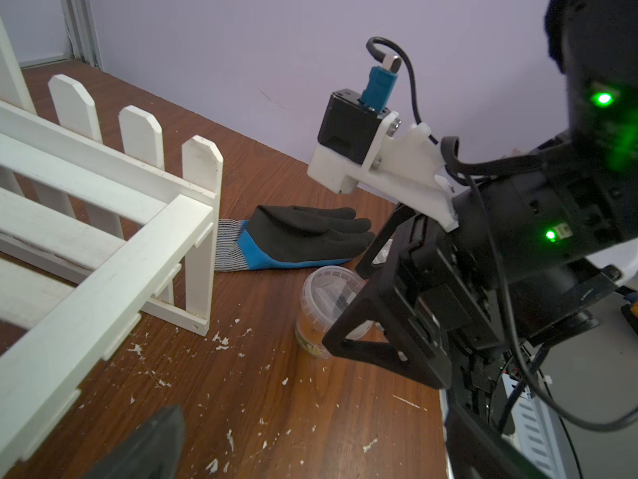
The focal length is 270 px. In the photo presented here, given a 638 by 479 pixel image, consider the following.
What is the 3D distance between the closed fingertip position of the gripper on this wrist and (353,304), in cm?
7.6

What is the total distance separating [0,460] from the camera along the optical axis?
0.201 ft

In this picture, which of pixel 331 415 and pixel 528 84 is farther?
pixel 528 84

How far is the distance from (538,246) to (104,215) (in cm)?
23.8

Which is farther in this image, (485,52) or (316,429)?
(485,52)

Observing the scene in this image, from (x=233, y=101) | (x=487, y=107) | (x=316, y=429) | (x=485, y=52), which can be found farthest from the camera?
(x=233, y=101)

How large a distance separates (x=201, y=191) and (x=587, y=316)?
322 mm

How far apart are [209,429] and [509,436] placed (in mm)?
293

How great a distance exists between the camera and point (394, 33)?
1.442ft

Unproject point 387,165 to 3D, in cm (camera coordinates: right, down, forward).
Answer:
(4.0, -4.0, 16.2)

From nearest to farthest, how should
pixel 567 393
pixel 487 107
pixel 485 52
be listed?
pixel 567 393, pixel 485 52, pixel 487 107

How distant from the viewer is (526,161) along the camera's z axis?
0.137 m

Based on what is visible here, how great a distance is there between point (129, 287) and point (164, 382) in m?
0.142

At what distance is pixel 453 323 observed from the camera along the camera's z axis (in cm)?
14.4

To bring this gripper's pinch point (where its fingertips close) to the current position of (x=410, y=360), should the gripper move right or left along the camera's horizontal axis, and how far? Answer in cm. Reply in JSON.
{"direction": "right", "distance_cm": 5.3}

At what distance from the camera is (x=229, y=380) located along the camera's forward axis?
0.220 m

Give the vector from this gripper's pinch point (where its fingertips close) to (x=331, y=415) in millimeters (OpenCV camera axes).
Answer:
(15, 90, 140)

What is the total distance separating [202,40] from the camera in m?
0.490

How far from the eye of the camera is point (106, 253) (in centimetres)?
12.1

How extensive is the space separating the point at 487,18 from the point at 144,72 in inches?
23.36

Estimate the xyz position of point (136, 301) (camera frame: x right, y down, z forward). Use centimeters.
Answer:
(-7.2, 2.3, 10.2)

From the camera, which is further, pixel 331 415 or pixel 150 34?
pixel 150 34

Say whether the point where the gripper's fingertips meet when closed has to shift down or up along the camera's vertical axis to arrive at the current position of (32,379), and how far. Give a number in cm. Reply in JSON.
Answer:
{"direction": "up", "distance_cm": 1.9}

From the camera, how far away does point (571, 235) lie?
0.130 metres

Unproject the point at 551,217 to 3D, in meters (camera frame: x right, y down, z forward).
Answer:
(0.107, -0.009, 0.130)

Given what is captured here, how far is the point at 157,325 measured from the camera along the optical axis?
0.754 feet

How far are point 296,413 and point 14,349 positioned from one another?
0.196 metres
